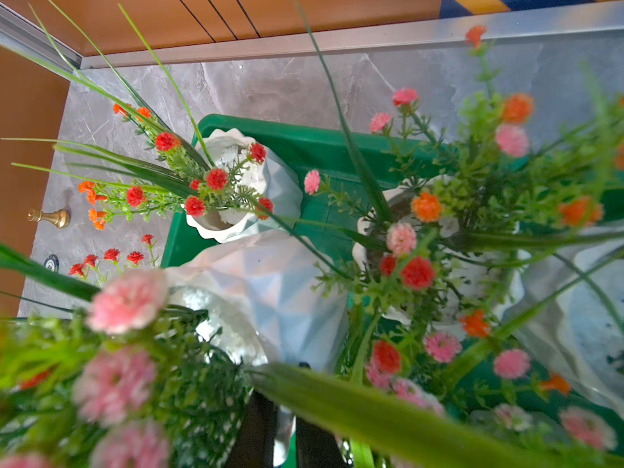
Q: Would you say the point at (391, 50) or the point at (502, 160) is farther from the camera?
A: The point at (391, 50)
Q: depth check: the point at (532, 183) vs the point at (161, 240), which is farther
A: The point at (161, 240)
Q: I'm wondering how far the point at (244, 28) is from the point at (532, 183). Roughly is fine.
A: Around 36 centimeters
